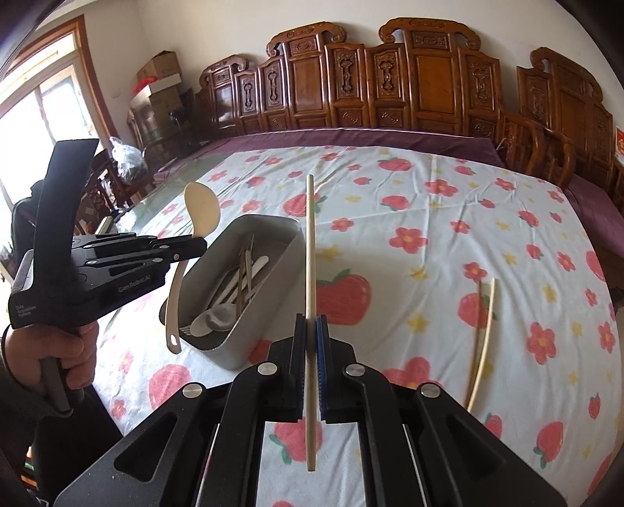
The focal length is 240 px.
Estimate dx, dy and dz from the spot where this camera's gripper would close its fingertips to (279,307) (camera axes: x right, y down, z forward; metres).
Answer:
(-0.039, 0.019, 0.165)

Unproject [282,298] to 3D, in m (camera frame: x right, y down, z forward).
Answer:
(-0.035, 0.044, 0.298)

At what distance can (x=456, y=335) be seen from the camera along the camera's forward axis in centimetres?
21.9

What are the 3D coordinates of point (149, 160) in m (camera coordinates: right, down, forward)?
(-1.198, -0.759, 1.369)

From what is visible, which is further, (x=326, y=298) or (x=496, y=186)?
(x=496, y=186)

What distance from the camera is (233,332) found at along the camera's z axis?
21.9 centimetres

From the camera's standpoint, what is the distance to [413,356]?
217 millimetres

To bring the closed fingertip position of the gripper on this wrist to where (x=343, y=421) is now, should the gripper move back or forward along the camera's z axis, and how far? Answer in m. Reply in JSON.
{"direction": "back", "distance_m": 0.062}

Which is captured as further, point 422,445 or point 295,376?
point 295,376

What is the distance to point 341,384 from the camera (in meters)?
0.077

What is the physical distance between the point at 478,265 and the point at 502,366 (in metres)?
0.146

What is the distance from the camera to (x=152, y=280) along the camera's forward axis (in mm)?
133

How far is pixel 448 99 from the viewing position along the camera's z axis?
0.804 m

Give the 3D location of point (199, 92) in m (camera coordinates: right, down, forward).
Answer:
(-0.904, -1.390, 1.432)

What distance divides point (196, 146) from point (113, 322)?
67.38 inches

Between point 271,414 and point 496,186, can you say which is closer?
point 271,414

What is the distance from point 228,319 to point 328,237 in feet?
0.620

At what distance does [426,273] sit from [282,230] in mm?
210

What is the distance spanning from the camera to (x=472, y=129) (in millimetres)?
827

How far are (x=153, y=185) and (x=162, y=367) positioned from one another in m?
1.720

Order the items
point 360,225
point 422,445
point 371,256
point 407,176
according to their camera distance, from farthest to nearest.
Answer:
point 407,176 → point 360,225 → point 371,256 → point 422,445

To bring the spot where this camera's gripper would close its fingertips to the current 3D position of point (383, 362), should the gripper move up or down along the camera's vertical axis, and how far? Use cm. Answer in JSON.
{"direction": "down", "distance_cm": 6.4}

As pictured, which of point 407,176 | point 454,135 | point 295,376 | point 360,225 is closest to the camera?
point 295,376

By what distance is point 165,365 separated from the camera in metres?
0.258

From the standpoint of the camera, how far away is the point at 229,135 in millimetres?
1556

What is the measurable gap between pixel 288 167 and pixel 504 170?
1.891ft

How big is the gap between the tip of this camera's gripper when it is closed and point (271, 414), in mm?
65
